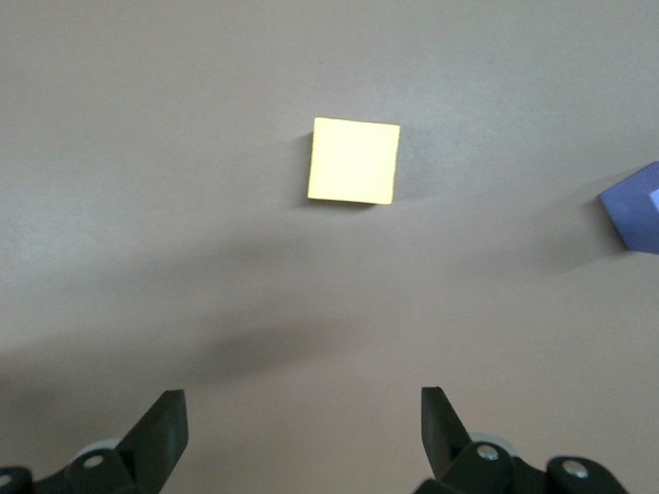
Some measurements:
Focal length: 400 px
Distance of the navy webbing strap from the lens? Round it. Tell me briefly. I don't see any navy webbing strap in this image.
